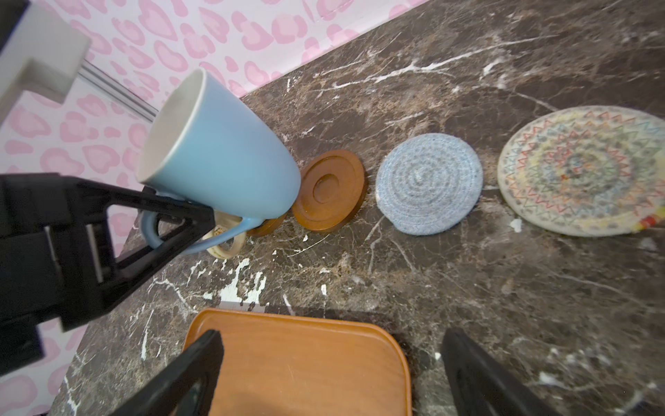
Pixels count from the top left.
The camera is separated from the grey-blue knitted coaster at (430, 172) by 241 mm.
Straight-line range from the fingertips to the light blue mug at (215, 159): 119 mm.
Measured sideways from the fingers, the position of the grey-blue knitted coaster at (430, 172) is 106 mm right.
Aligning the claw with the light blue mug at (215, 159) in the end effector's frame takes 70 mm left and 46 mm up.
